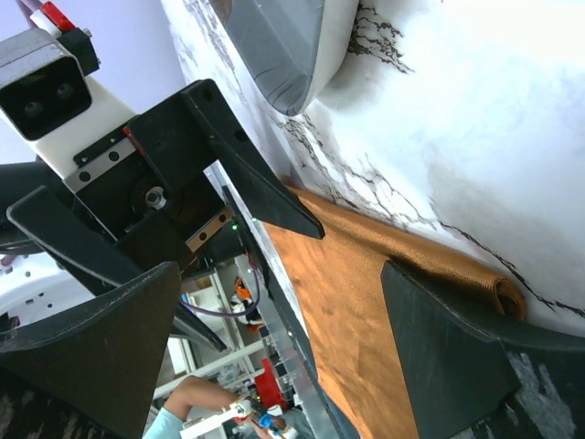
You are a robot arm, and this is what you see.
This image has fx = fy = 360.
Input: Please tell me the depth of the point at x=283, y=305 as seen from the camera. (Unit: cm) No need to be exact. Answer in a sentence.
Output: Seen from the camera, the point at x=283, y=305 lies at a depth of 52 centimetres.
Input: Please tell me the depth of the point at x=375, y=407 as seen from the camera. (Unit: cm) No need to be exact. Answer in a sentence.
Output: Seen from the camera, the point at x=375, y=407 lies at a depth of 26 centimetres.
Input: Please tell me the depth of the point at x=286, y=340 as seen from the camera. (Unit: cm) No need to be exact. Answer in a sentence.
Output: Seen from the camera, the point at x=286, y=340 lies at a depth of 68 centimetres.
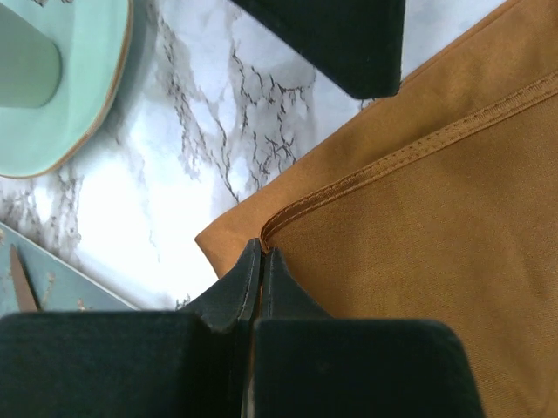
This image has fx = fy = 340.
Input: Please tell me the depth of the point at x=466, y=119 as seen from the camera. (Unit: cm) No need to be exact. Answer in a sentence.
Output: Seen from the camera, the point at x=466, y=119 lies at a depth of 15 centimetres.
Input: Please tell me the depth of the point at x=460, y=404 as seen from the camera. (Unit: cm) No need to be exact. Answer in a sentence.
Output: Seen from the camera, the point at x=460, y=404 lies at a depth of 3 centimetres.
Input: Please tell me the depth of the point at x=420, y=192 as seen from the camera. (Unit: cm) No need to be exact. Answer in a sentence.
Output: Seen from the camera, the point at x=420, y=192 lies at a depth of 15 centimetres.
